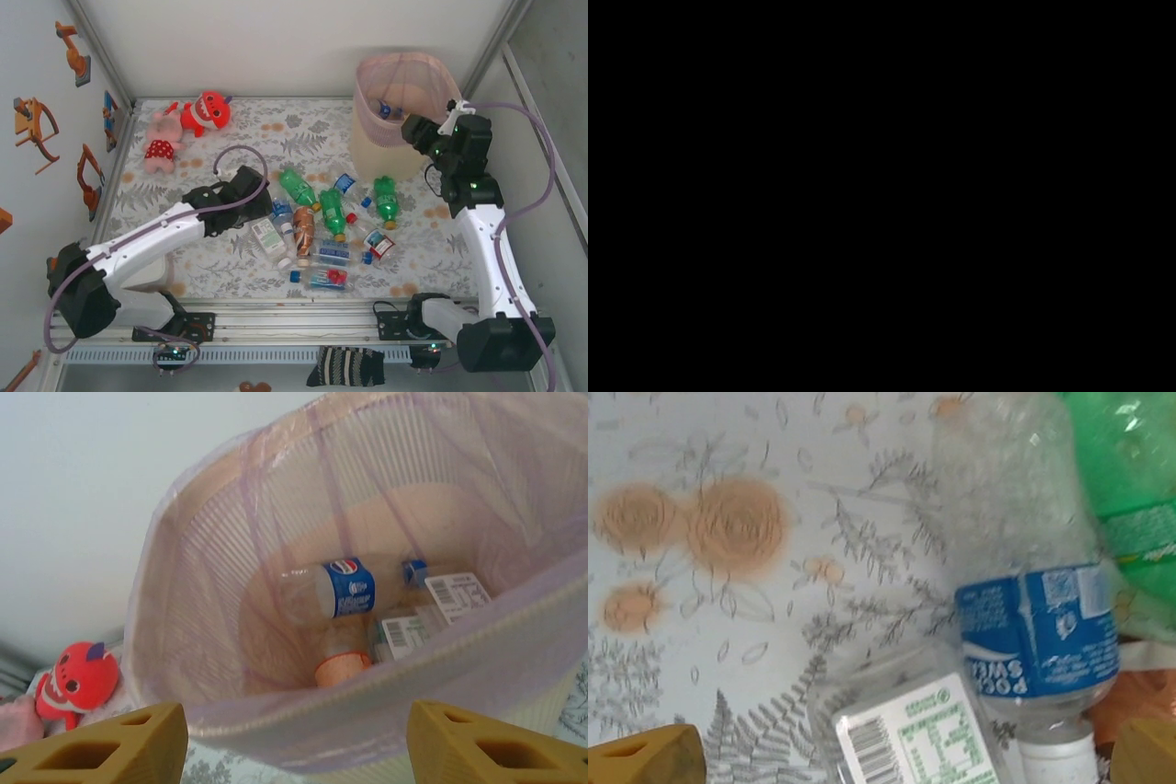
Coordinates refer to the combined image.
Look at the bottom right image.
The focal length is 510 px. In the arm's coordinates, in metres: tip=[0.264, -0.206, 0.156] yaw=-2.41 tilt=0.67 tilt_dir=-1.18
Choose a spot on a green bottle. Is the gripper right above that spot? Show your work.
Green bottle: pixel (1162, 492)
Where the gripper would land: (829, 693)
Error right in the image ≈ 0.134 m
Error up in the image ≈ 0.082 m
Image right, in the arm's axes = (cos(yaw), sin(yaw)) = (cos(-2.41), sin(-2.41)) = (-0.744, -0.668)
Image up, in the arm's axes = (-sin(yaw), cos(yaw)) = (0.668, -0.744)
Move = error right * image right + error up * image up = 0.134 * (-0.744, -0.668) + 0.082 * (0.668, -0.744) = (-0.045, -0.151) m
Goal = tip + move = (0.264, -0.206) + (-0.045, -0.151) = (0.219, -0.357) m
Distance to move = sqrt((-0.045)^2 + (-0.151)^2) = 0.158 m
Lined up (within 0.02 m)? 0.158 >= 0.02, so no
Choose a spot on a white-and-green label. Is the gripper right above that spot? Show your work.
White-and-green label: pixel (929, 778)
Where the gripper would land: (829, 693)
Error right in the image ≈ 0.034 m
Error up in the image ≈ -0.031 m
Image right, in the arm's axes = (cos(yaw), sin(yaw)) = (cos(-2.41), sin(-2.41)) = (-0.744, -0.668)
Image up, in the arm's axes = (-sin(yaw), cos(yaw)) = (0.668, -0.744)
Move = error right * image right + error up * image up = 0.034 * (-0.744, -0.668) + (-0.031) * (0.668, -0.744) = (-0.046, 0.000) m
Goal = tip + move = (0.264, -0.206) + (-0.046, 0.000) = (0.218, -0.206) m
Distance to move = sqrt((-0.046)^2 + 0.000^2) = 0.046 m
Lined up (within 0.02 m)? 0.046 >= 0.02, so no
